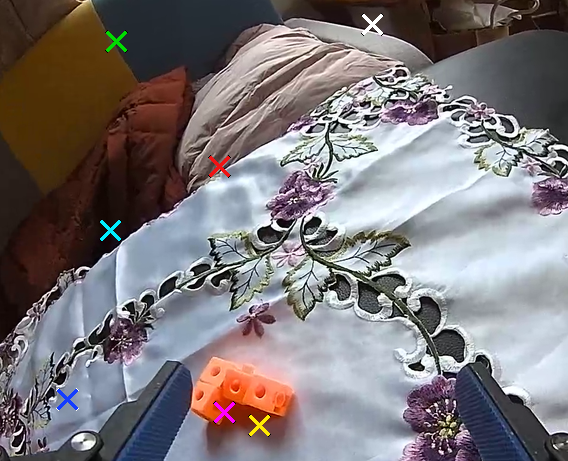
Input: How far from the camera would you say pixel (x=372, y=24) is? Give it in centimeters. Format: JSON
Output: {"value_cm": 78.2}
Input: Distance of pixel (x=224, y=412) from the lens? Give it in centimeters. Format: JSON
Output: {"value_cm": 21.4}
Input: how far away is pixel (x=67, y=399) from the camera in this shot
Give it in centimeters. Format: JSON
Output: {"value_cm": 28.9}
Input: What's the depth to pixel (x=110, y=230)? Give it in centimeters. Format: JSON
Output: {"value_cm": 61.9}
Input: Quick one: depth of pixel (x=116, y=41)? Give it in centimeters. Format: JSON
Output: {"value_cm": 73.7}
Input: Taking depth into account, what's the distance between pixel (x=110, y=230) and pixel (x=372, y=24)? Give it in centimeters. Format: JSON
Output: {"value_cm": 73.9}
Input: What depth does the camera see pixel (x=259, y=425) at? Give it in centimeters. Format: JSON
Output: {"value_cm": 20.5}
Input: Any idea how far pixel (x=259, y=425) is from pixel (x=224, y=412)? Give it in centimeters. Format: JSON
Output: {"value_cm": 2.5}
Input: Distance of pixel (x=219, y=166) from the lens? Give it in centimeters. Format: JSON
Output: {"value_cm": 52.4}
